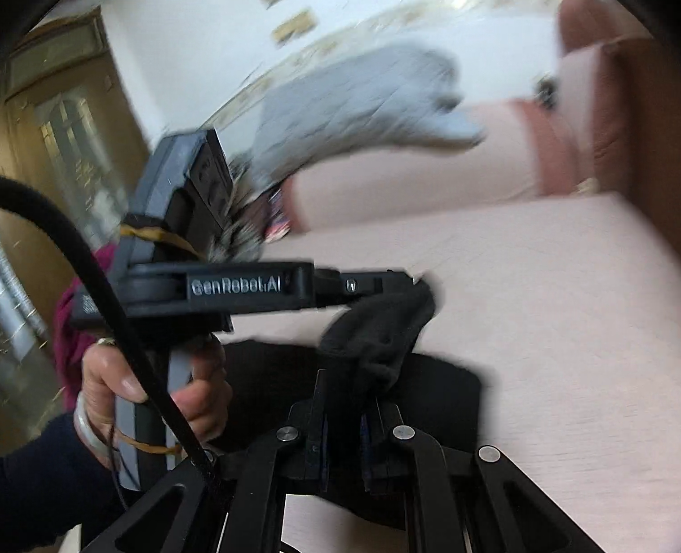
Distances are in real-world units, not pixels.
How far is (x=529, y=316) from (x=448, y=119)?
46.4 centimetres

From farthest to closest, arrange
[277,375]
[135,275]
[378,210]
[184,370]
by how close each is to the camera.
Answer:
[378,210] > [277,375] > [184,370] > [135,275]

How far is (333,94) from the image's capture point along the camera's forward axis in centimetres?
61.1

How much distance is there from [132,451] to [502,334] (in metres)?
0.312

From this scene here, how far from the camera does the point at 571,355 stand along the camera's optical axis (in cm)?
17.8

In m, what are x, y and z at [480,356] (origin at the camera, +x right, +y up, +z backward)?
(0.132, -0.072, -0.228)

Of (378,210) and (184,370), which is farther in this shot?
(378,210)

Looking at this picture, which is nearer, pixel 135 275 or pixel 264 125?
pixel 135 275

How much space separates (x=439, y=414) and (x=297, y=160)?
732mm

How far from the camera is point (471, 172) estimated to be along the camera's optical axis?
0.521m

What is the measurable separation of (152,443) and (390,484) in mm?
125

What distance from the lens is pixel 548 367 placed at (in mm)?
182

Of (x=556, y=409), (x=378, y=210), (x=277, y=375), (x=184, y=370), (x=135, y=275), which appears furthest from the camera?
(x=378, y=210)

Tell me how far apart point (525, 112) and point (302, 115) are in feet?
1.869

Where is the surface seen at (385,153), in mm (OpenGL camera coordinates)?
(106, 298, -614)

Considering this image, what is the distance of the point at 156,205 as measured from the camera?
9.9 centimetres

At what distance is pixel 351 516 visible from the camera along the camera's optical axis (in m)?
0.143

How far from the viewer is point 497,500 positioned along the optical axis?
4.2 cm

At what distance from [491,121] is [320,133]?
0.412 meters

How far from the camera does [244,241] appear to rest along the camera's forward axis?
778 mm

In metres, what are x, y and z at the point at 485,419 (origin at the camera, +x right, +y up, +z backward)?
(0.114, -0.108, -0.173)

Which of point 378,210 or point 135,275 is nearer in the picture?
point 135,275

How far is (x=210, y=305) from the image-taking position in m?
0.086
